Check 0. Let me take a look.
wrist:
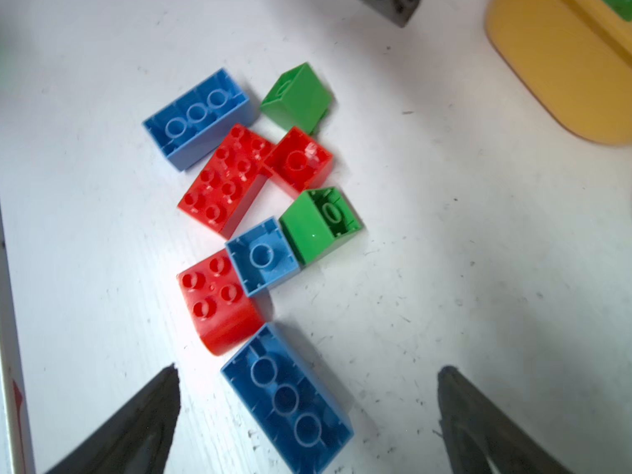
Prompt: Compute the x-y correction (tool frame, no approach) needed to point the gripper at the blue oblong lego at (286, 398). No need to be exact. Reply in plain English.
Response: Shift 10 millimetres left and 51 millimetres down.

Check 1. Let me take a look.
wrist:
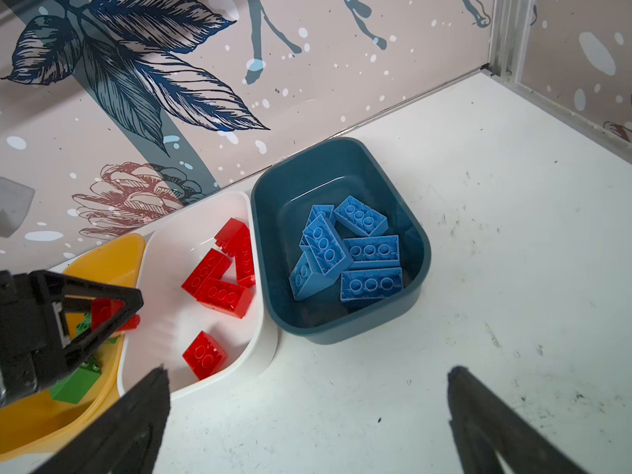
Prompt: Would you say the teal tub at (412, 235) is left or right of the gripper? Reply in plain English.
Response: I'm going with right.

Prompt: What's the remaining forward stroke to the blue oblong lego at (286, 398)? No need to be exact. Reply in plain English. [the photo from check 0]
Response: Estimated 27 millimetres.

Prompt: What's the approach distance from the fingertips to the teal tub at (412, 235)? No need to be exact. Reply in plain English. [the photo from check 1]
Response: 179 millimetres forward.

